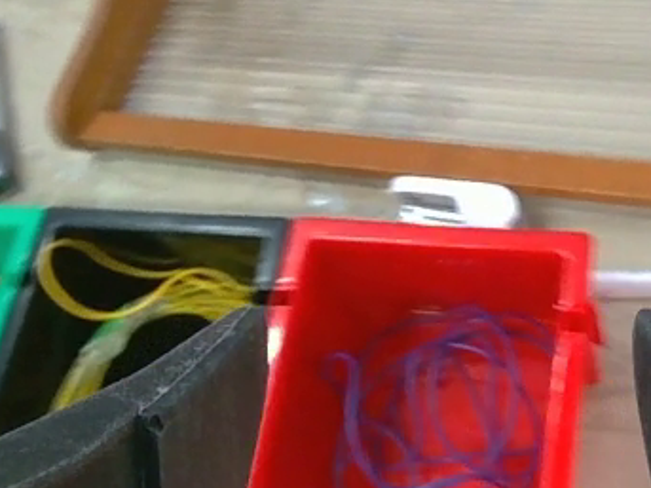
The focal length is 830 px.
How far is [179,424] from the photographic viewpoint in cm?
10.7

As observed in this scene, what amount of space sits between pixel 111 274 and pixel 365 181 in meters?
0.13

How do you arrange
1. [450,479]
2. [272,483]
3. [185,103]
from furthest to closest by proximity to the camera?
[185,103] > [450,479] > [272,483]

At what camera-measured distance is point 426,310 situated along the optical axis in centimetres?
36.7

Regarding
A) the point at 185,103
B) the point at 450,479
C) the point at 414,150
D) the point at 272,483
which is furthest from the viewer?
the point at 185,103

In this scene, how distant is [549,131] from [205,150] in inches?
7.01

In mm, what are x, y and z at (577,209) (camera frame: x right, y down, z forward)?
(120, -16, 378)

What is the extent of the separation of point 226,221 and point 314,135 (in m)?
0.10

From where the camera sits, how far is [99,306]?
39.6 centimetres

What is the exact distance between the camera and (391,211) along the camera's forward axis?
416 mm

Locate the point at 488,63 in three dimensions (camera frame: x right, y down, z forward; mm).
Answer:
(88, -96, 432)

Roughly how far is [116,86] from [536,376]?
0.30 metres

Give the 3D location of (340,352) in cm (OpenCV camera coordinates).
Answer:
(0.8, 4.6, 35.4)

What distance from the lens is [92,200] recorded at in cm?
49.1

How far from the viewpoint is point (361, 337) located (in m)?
0.37

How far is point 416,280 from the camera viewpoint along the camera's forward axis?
343 mm

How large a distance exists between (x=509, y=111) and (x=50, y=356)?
245 mm

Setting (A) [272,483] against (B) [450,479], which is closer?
(A) [272,483]

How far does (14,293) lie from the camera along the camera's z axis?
1.232 ft

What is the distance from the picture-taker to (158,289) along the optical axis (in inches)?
15.83

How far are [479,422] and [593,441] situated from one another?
0.05 m

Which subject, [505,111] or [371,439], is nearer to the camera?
[371,439]

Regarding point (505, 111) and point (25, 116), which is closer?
point (505, 111)
